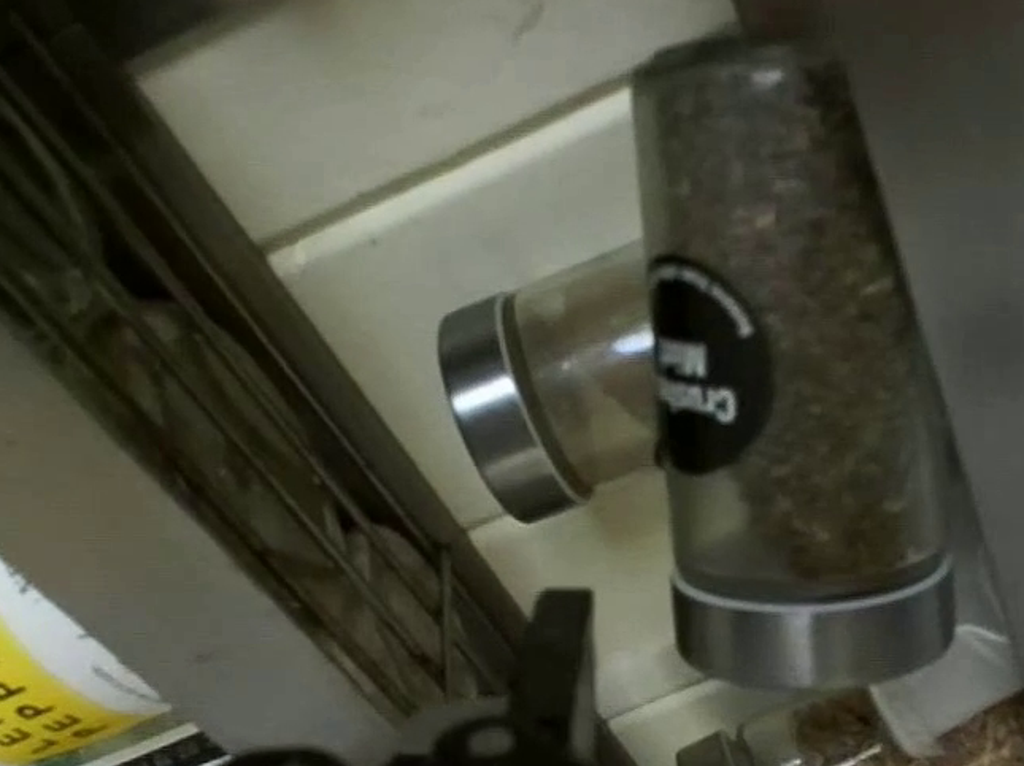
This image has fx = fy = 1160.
Suppose the black-labelled jar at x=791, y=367 gets nudged to the right in the picture; would it end up more centred? -> No.
If you swept your gaze across the photo from one side edge to the other, which edge, left or right, should you start from to reach the black-labelled jar as late as possible? -> Left.
